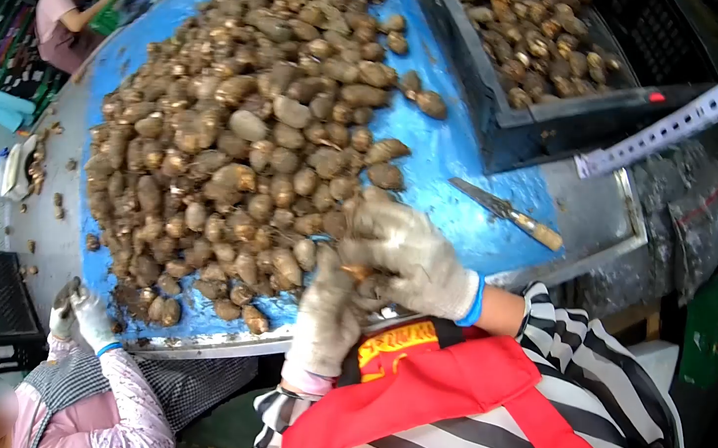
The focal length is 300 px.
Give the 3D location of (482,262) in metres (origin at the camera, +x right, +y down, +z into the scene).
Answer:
(0.191, 0.059, 0.435)

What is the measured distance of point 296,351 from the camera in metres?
0.32

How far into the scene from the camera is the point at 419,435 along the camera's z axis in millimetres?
192

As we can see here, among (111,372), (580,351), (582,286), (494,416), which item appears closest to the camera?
(494,416)

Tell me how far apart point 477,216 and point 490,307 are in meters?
0.17

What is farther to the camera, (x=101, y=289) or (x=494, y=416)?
(x=101, y=289)

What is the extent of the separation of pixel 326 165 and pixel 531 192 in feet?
1.06

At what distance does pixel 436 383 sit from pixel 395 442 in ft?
0.20

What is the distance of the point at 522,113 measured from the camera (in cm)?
22.3

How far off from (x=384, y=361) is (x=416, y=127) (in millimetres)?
350

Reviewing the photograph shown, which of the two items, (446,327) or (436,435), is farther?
(446,327)

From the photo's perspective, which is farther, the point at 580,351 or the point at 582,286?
the point at 582,286

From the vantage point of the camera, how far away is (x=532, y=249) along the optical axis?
41.7cm

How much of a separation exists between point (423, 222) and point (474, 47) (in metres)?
0.19

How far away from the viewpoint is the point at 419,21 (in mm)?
470

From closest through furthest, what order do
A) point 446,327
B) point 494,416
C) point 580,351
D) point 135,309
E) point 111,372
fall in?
point 494,416, point 580,351, point 446,327, point 111,372, point 135,309

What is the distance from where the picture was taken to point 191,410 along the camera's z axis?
0.54 metres

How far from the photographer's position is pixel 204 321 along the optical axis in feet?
1.66

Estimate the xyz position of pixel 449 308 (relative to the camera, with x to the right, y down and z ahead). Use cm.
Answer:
(9.5, 8.8, 29.8)

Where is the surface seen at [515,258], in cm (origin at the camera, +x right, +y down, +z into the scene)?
(24.5, 5.4, 42.4)

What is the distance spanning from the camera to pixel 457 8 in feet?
0.79

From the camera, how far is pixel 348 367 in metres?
0.34

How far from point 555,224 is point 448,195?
19.0 centimetres
